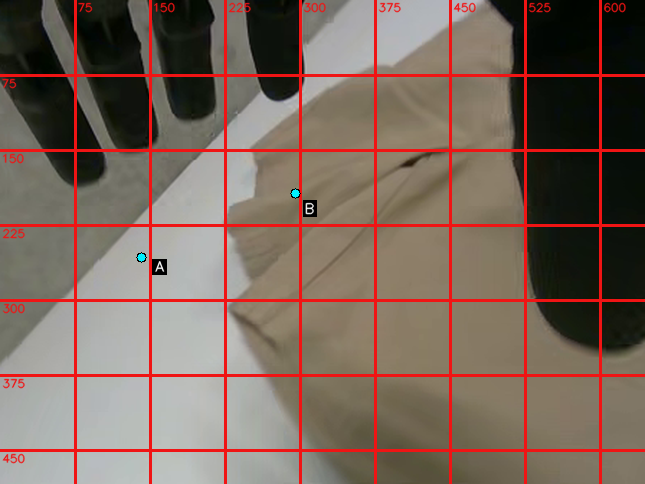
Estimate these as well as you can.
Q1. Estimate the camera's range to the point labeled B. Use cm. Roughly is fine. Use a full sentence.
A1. The point labeled B is at a depth of 56 cm.

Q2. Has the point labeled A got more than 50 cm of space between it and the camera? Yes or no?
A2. yes

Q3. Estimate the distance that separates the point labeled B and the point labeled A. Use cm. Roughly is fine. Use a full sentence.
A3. The 3D distance between the point labeled B and the point labeled A comes to 25 cm.

